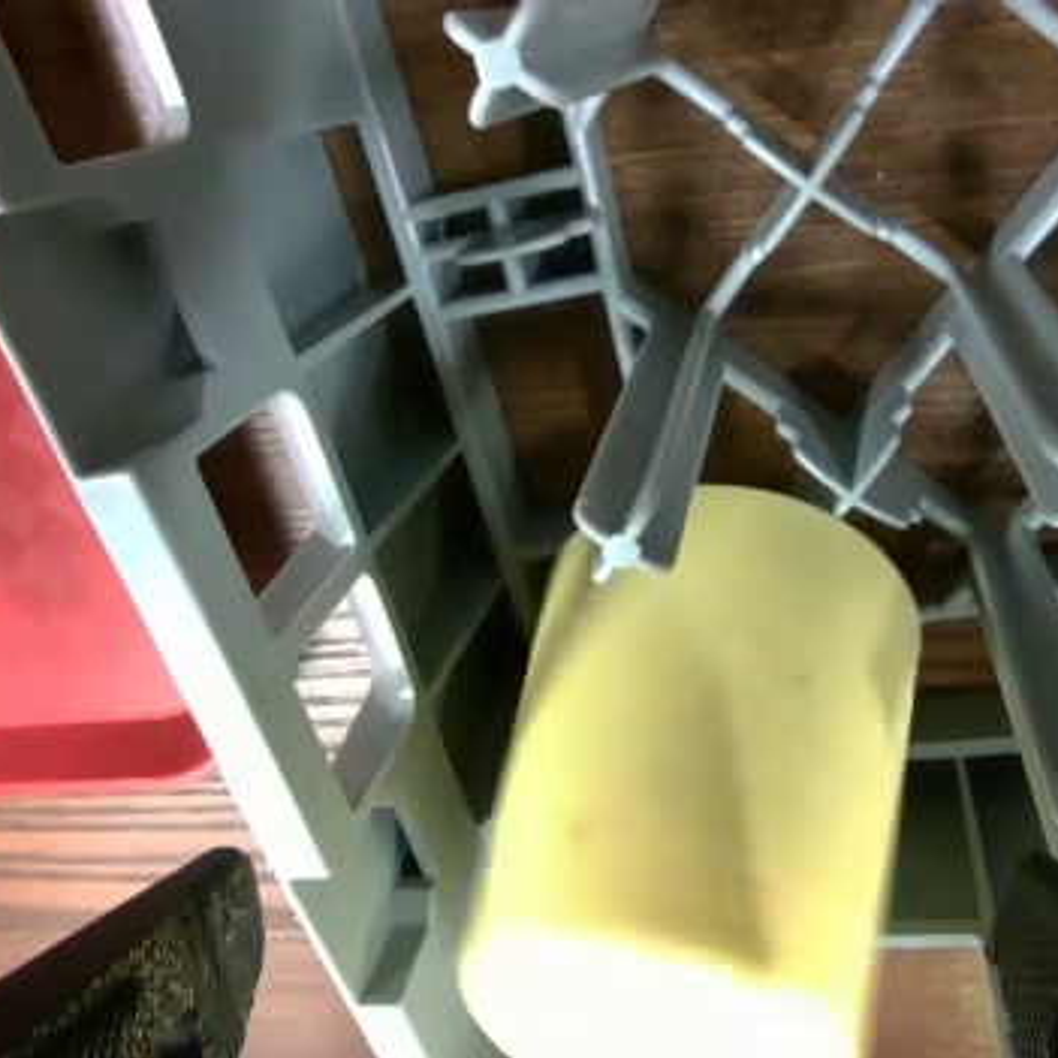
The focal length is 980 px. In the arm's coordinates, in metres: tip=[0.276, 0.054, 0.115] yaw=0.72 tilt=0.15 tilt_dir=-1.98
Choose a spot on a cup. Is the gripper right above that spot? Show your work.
Cup: pixel (712, 758)
Where the gripper would land: (691, 535)
Error right in the image ≈ 0.006 m
Error up in the image ≈ -0.022 m
Image right, in the arm's axes = (cos(yaw), sin(yaw)) = (cos(0.72), sin(0.72)) = (0.752, 0.659)
Image up, in the arm's axes = (-sin(yaw), cos(yaw)) = (-0.659, 0.752)
Move = error right × image right + error up × image up = 0.006 × (0.752, 0.659) + (-0.022) × (-0.659, 0.752) = (0.019, -0.013) m
Goal = tip + move = (0.276, 0.054) + (0.019, -0.013) = (0.295, 0.041) m
Length of the move = √(0.019² + (-0.013)²) = 0.023 m
Lined up (within 0.02 m)? 0.023 ≥ 0.02, so no
